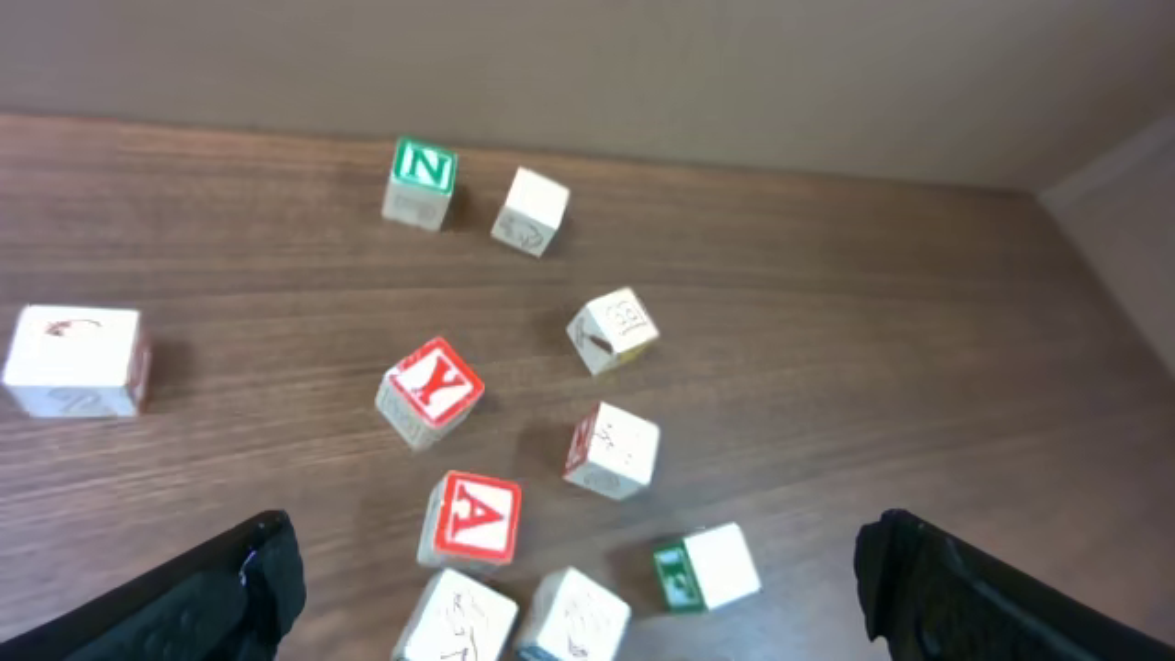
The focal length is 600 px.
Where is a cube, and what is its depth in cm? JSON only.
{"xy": [472, 520], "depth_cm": 22.0}
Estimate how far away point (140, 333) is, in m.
0.212
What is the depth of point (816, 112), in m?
0.441
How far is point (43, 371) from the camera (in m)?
0.187
